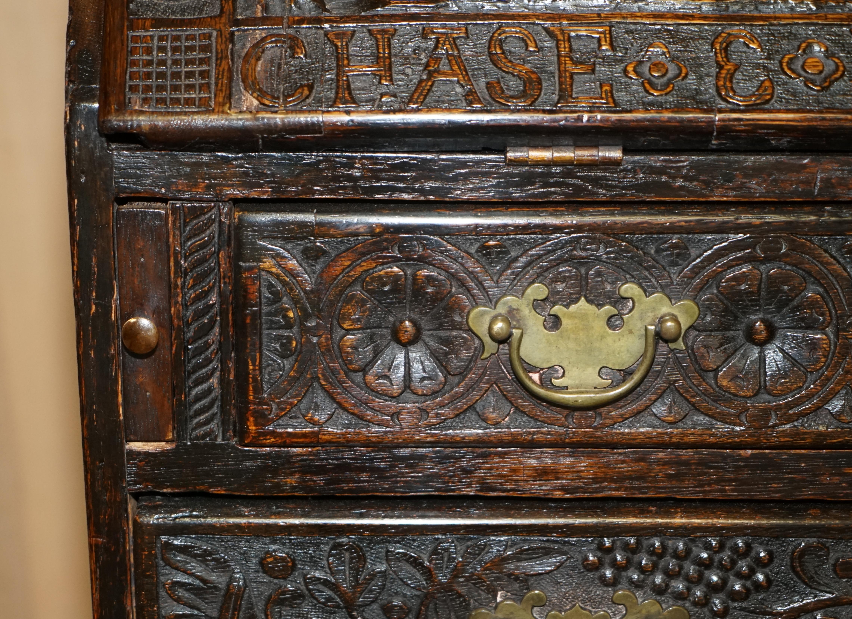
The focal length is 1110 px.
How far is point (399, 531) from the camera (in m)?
0.496
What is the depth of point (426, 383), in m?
0.490
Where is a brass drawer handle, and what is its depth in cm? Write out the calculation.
Position in the image: (581, 341)
Edges: (482, 345), (682, 338)
Span in pixels = sqrt((682 - 482)**2 + (345 - 338)**2) = 200 px
Physical span ~ 8.6 cm
Distance from the camera = focal length * physical span / span in pixels = 1110 * 8.6 / 200 = 47.7 cm
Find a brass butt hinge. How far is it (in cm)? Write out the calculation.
Position in the image: (564, 155)
Edges: (506, 156), (623, 155)
Span in pixels = sqrt((623 - 506)**2 + (156 - 155)**2) = 117 px
Physical span ~ 4.9 cm
Distance from the camera = focal length * physical span / span in pixels = 1110 * 4.9 / 117 = 46.5 cm
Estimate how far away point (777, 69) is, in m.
0.466
